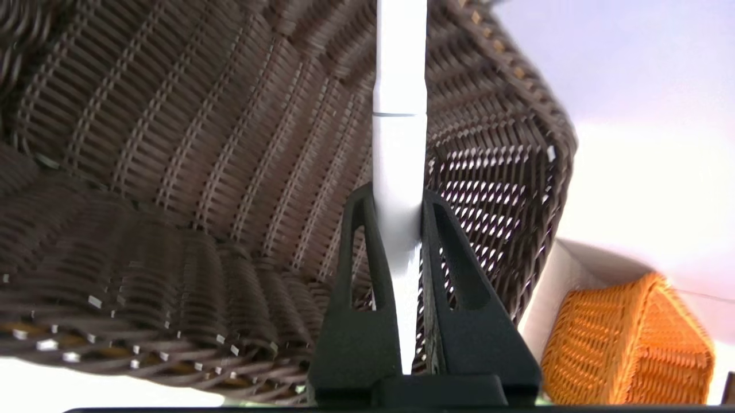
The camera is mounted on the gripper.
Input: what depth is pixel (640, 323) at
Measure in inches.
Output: That's 13.5 in.
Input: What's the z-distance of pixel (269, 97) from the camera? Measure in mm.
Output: About 221 mm from the camera.
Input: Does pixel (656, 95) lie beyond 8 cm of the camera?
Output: Yes
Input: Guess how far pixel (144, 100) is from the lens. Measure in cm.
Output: Somewhere near 18.4 cm.
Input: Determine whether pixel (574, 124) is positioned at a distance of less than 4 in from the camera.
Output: No
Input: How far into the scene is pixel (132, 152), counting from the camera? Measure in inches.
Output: Estimated at 7.2 in.
